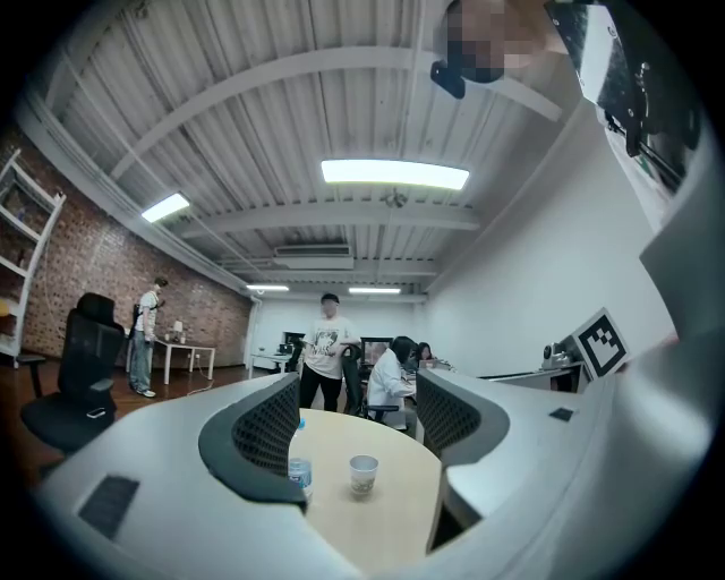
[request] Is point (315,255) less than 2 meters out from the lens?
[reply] No
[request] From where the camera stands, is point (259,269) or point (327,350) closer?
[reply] Point (327,350)
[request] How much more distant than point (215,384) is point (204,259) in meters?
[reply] ~0.43 meters
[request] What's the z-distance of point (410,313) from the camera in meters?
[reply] ~5.63 meters
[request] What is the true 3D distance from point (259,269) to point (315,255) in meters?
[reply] ~2.02 meters
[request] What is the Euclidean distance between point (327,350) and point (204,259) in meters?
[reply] ~3.69 meters
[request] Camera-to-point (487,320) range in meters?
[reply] ~2.23 meters
